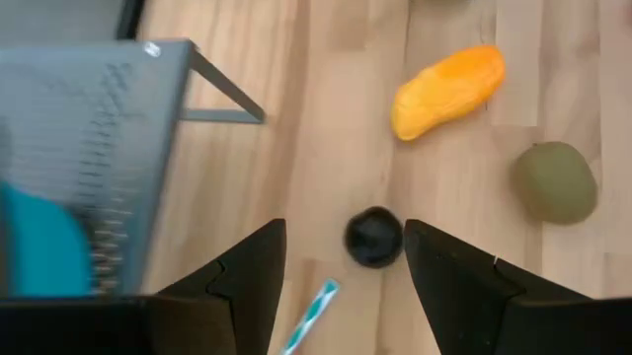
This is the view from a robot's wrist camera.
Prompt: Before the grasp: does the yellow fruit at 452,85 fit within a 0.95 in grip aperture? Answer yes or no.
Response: no

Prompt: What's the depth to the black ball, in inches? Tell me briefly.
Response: It's 11.1 in away.

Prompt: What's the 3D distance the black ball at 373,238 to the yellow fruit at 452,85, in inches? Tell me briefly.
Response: It comes to 6.2 in.

